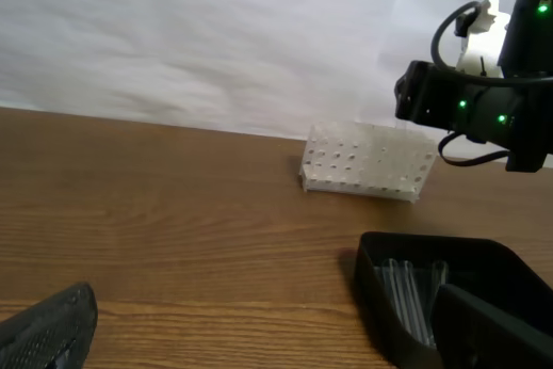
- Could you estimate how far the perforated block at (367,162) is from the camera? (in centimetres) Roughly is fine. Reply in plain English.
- From where the picture was taken, the perforated block at (367,162) is about 49 centimetres away.
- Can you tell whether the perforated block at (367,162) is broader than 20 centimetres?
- No
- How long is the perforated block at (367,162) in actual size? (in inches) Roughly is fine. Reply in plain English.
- Judging from the image, the perforated block at (367,162) is about 7 inches long.
